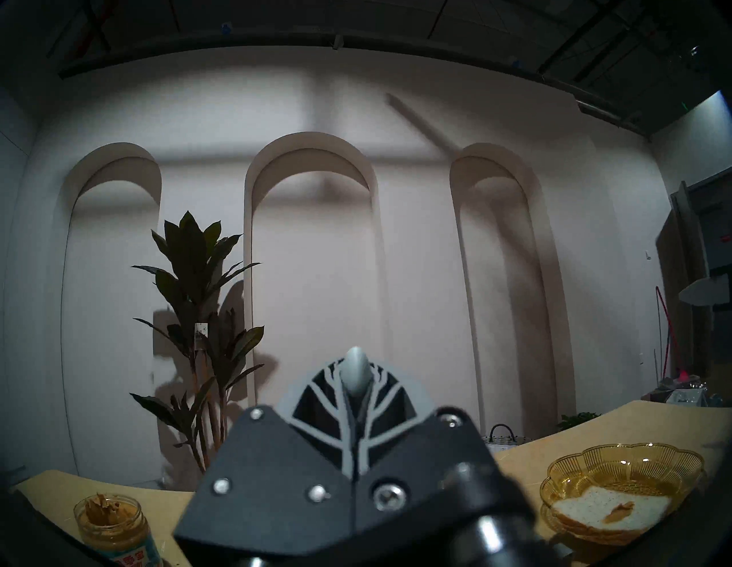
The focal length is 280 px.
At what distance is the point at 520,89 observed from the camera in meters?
2.093

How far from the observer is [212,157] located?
61.16 inches

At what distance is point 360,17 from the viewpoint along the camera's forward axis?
10.056 feet

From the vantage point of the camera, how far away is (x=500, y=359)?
6.045 feet

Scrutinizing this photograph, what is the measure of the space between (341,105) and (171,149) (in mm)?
1111

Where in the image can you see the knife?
(356, 371)

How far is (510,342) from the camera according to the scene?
73.86 inches

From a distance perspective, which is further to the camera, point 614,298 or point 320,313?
point 614,298

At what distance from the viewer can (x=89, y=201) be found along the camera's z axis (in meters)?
1.540

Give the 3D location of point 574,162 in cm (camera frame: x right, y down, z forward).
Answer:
(180.4, -99.7, 205.4)

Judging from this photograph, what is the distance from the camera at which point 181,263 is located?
3.786ft

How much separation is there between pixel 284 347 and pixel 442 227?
121.9 cm

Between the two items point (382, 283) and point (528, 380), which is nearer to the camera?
point (382, 283)

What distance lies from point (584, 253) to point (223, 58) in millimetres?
2996

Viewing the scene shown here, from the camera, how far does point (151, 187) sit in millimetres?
1632

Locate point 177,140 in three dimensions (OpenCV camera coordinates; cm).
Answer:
(-110.9, -86.4, 153.6)

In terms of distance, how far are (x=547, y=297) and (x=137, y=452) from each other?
2904mm
